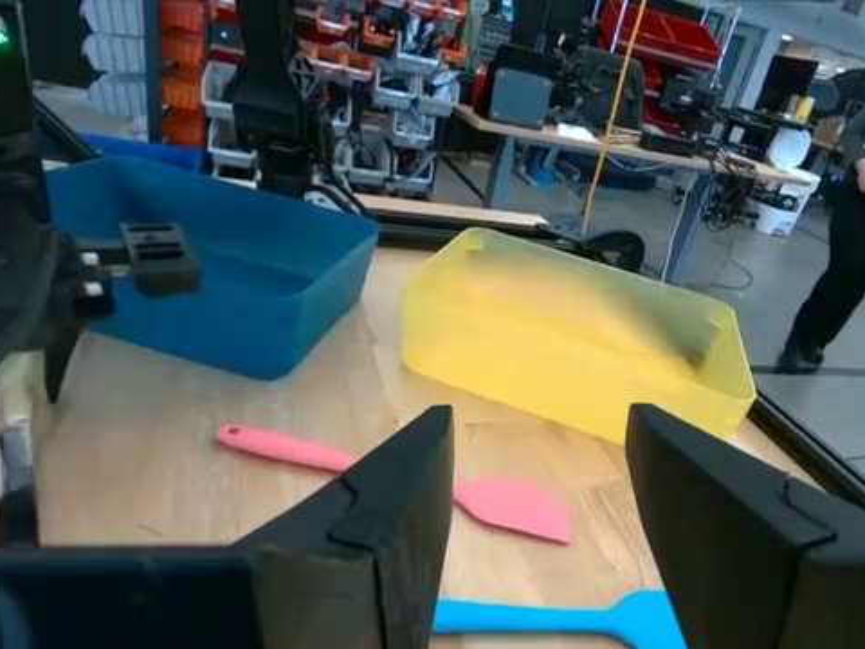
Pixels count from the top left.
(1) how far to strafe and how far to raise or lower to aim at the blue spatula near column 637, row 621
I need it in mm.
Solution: right: 65 millimeters; down: 178 millimeters
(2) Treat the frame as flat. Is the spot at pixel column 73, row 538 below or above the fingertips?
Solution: below
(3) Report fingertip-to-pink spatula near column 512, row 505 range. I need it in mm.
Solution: approx. 244 millimeters
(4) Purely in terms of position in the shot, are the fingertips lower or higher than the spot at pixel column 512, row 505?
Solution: higher
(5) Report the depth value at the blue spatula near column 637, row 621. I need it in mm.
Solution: approx. 282 millimeters
